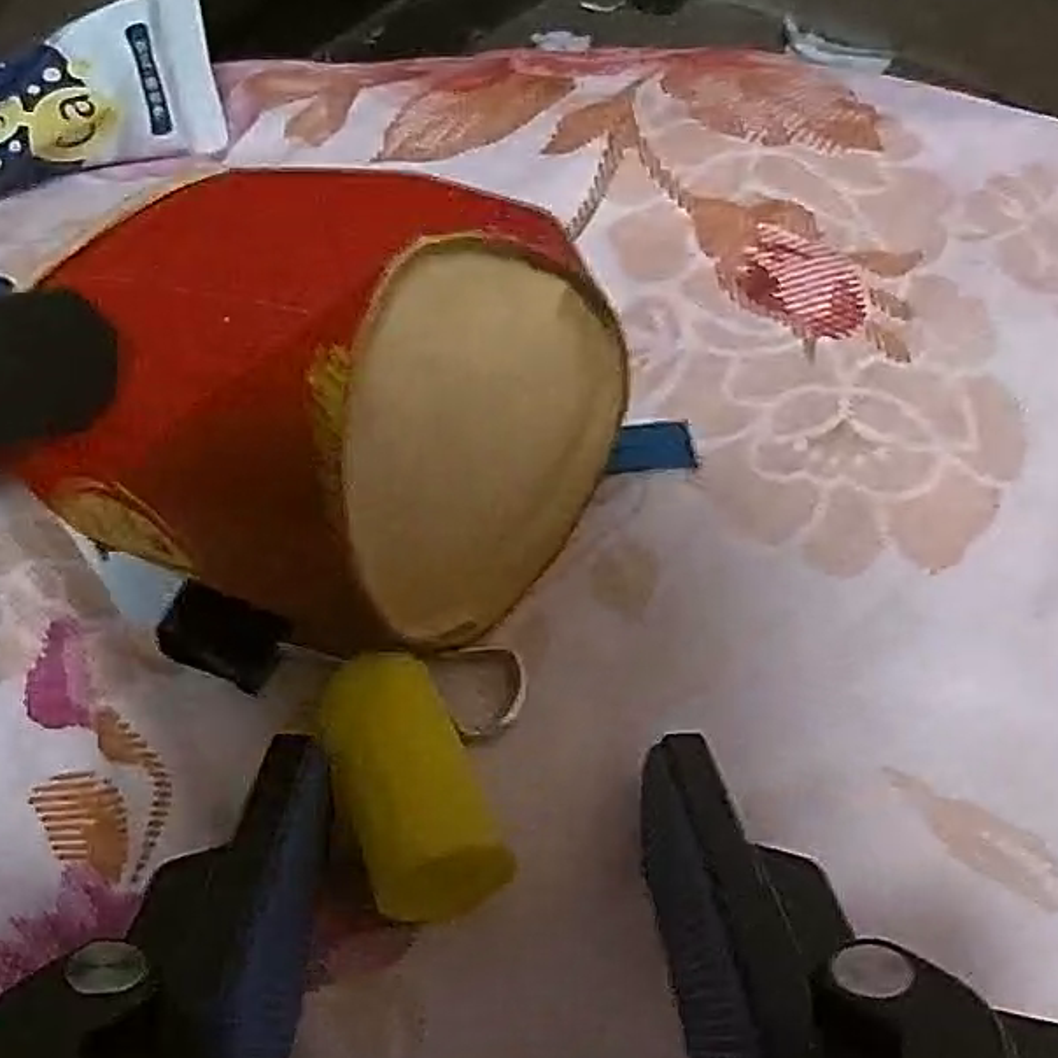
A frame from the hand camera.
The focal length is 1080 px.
Could a parallel gripper set to 3 centimeters close around the small yellow cylinder? Yes or no?
=> yes
